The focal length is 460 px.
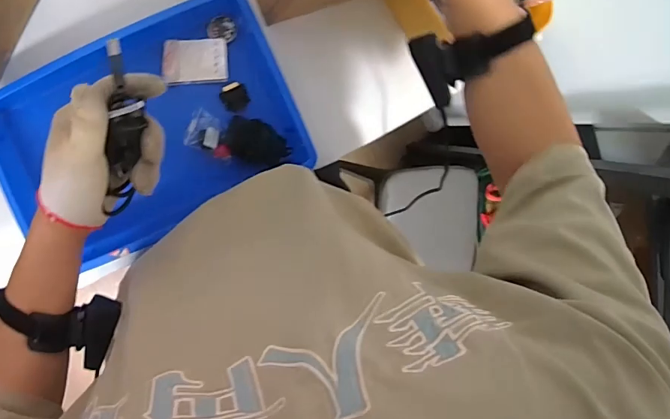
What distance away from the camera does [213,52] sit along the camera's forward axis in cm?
64.6

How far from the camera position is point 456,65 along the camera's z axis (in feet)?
1.301

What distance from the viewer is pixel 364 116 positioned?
0.751 metres

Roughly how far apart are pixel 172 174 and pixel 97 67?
0.195 metres

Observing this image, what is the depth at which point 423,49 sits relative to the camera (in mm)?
418

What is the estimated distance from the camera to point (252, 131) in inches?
25.93

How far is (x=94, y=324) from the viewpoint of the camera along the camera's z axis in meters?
0.362

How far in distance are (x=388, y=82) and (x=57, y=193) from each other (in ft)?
1.971

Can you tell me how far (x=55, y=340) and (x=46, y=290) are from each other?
5.5cm

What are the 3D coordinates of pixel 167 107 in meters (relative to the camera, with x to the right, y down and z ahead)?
(-0.242, -0.149, 0.629)

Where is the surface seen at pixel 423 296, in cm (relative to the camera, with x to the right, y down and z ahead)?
(5.8, 5.4, 28.4)

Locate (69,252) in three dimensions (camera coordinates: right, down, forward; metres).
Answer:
(-0.210, 0.039, 0.327)

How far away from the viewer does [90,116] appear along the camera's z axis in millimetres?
278

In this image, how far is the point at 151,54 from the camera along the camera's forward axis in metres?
0.599

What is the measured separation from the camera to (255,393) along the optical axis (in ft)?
0.810
